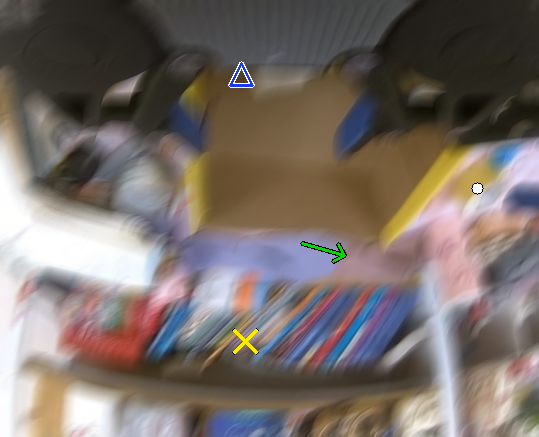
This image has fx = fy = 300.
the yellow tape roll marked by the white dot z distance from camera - 36.2 cm.
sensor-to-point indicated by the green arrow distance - 55.7 cm.
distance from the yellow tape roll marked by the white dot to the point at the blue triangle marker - 36.4 cm.
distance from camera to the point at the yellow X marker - 59.4 cm.
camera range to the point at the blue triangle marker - 28.6 cm.
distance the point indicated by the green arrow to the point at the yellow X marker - 27.7 cm.
